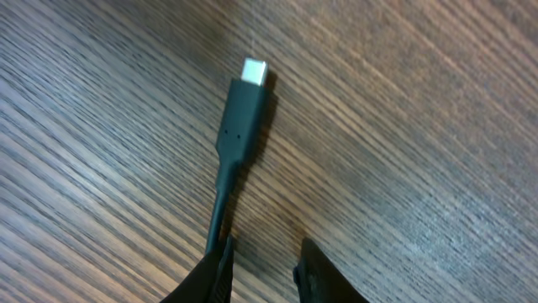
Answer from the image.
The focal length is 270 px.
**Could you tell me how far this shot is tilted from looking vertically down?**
15 degrees.

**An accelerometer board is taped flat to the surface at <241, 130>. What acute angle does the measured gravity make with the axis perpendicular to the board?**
10 degrees.

